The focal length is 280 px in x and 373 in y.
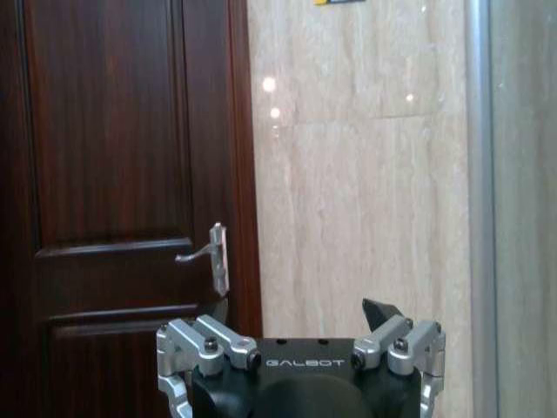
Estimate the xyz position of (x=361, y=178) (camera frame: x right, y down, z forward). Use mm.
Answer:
(197, -58, 673)

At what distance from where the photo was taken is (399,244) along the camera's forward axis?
67.6cm

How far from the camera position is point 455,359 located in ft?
2.244

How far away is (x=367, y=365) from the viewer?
12.7 cm

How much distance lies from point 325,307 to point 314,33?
1.612 feet

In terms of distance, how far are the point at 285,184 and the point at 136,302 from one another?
49.2 centimetres

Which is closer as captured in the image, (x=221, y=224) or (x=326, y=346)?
(x=326, y=346)

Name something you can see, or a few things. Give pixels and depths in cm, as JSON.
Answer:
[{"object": "door handle", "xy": [218, 259], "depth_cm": 76.5}]

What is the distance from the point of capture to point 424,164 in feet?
2.204

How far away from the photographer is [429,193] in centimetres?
67.3

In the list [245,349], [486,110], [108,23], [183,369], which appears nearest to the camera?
[245,349]

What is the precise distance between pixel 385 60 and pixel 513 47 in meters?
0.278

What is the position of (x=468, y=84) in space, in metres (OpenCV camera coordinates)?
(0.449, -0.224, 0.663)

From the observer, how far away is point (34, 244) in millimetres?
781

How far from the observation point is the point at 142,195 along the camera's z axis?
777 mm

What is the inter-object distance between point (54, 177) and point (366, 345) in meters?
0.932

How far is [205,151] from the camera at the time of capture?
2.522 ft

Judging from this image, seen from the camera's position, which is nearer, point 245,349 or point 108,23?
point 245,349
